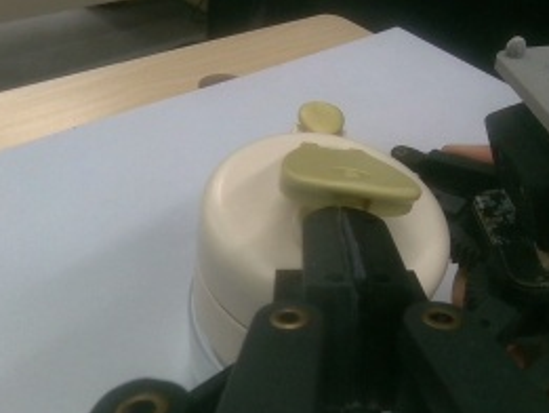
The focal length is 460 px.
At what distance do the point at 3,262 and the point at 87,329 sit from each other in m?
0.063

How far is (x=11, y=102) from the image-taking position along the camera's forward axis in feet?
1.232

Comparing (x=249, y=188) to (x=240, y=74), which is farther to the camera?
(x=240, y=74)

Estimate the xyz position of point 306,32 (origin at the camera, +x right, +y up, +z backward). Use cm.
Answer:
(3.8, 20.5, -54.4)

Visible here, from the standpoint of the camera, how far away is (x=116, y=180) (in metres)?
0.296

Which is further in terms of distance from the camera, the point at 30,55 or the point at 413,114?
the point at 30,55

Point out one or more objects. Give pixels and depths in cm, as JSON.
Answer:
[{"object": "flat olive handle", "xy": [350, 175], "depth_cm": 9.8}, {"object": "small olive knob", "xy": [320, 119], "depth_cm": 17.8}]

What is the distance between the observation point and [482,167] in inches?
6.99

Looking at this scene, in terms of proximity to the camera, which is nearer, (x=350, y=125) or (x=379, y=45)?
(x=350, y=125)

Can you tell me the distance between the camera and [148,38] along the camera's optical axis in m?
1.748

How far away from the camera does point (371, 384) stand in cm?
7.8

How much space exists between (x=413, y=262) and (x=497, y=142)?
53 mm

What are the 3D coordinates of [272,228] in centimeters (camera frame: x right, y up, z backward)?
(0.0, -0.5, -11.0)

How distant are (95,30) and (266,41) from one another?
146.4cm

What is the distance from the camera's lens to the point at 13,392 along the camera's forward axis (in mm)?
197

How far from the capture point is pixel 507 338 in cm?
13.5

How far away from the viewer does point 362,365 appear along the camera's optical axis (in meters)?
0.077

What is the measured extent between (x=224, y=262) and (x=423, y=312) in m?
0.058
